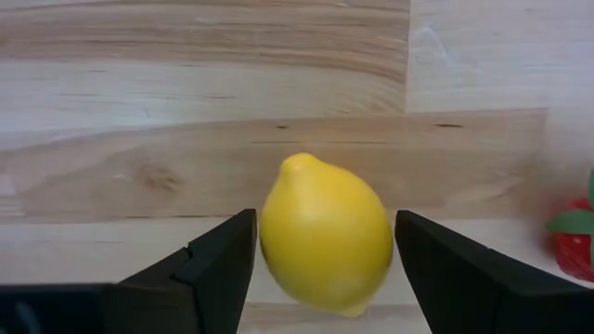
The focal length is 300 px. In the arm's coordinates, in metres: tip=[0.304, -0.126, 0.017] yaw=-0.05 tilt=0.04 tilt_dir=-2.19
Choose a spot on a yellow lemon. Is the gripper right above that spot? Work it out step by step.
Yellow lemon: pixel (325, 233)
Going straight down, the gripper lands at: (327, 222)
Offset right in the image ~ -0.001 m
Offset up in the image ~ 0.000 m
Image right, in the arm's axes = (cos(yaw), sin(yaw)) = (cos(-0.05), sin(-0.05)) = (0.999, -0.050)
Image up, in the arm's axes = (-sin(yaw), cos(yaw)) = (0.050, 0.999)
Move = offset right * image right + offset up * image up = -0.001 * (0.999, -0.050) + 0.000 * (0.050, 0.999) = (-0.001, 0.000) m
Goal = tip + move = (0.304, -0.126) + (-0.001, 0.000) = (0.303, -0.126) m
Length of the move = sqrt((-0.001)**2 + 0.000**2) = 0.001 m
Lined up (within 0.02 m)? 0.001 < 0.02, so yes
